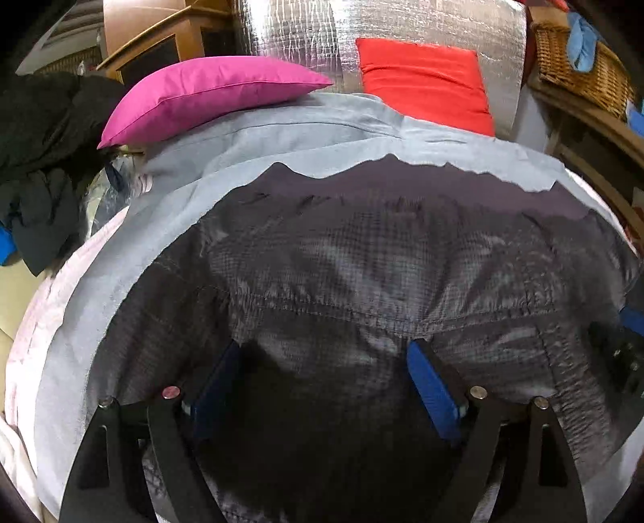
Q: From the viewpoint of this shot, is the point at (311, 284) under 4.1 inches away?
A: no
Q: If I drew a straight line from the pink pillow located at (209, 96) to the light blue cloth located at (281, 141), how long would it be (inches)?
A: 5.6 inches or so.
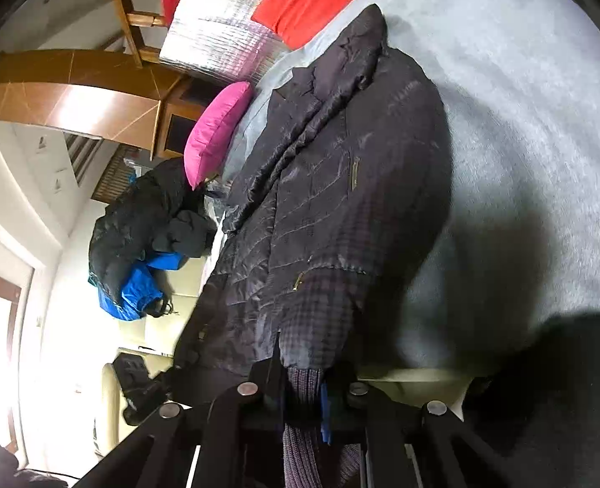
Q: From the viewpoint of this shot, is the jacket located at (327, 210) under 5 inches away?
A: no
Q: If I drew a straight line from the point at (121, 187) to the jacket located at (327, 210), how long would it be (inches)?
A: 183.9 inches or so.
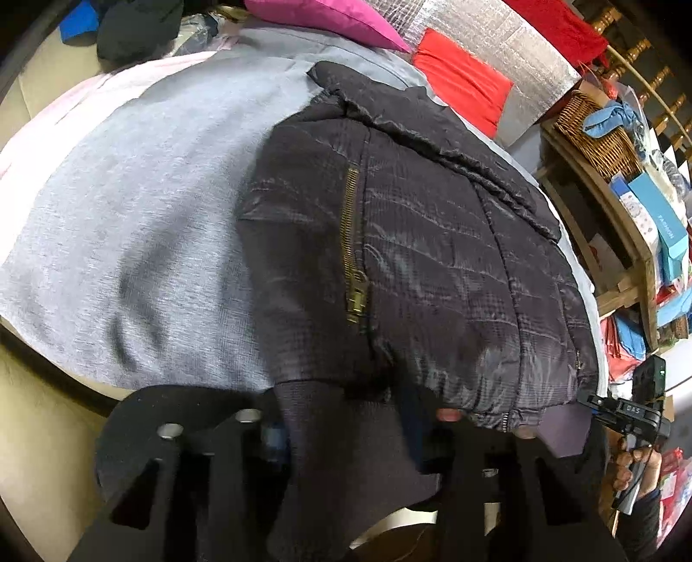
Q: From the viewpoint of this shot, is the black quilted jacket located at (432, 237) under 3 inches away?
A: no
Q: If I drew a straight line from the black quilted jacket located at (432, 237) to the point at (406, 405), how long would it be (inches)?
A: 5.4 inches or so.
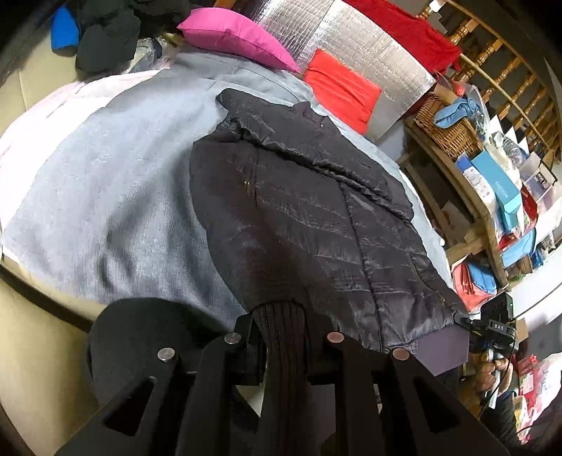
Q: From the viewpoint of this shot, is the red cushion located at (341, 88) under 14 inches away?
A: no
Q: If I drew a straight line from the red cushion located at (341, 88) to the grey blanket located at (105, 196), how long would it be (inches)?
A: 39.2 inches or so.
